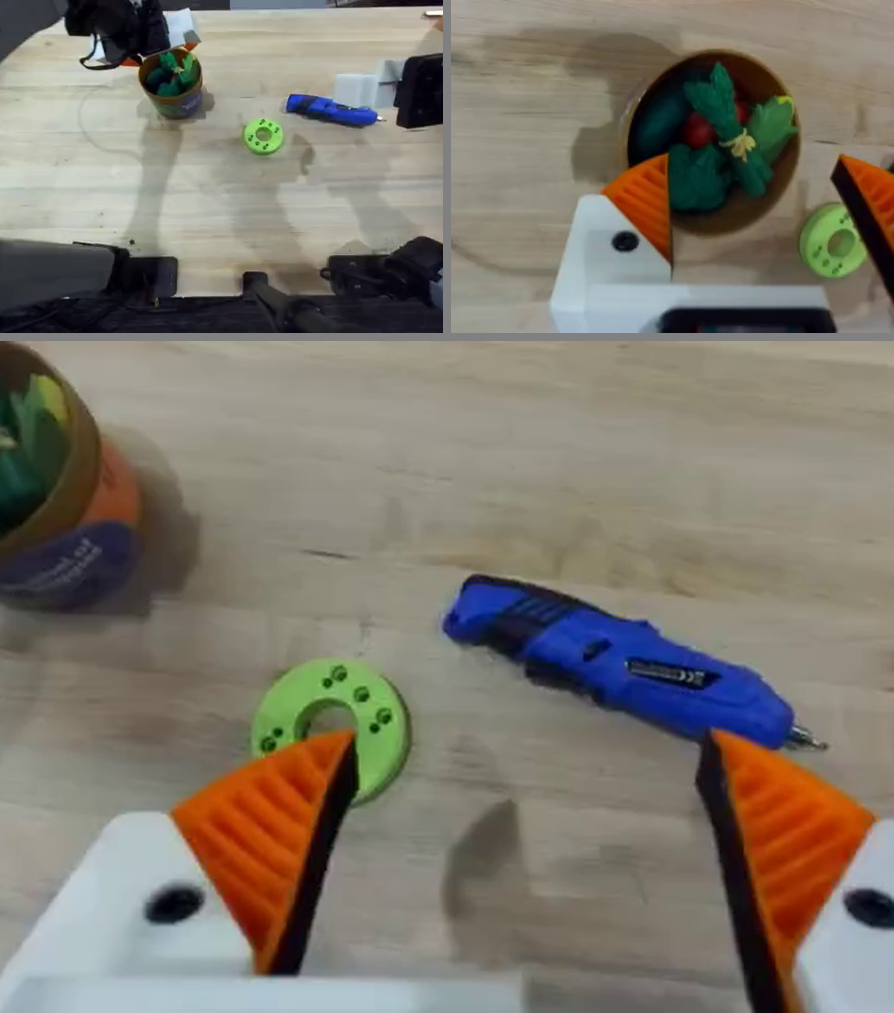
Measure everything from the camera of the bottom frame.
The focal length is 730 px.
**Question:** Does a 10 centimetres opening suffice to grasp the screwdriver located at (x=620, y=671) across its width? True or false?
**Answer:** True.

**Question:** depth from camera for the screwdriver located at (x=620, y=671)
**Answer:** 40.1 centimetres.

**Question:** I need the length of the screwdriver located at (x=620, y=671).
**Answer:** 21.6 centimetres.

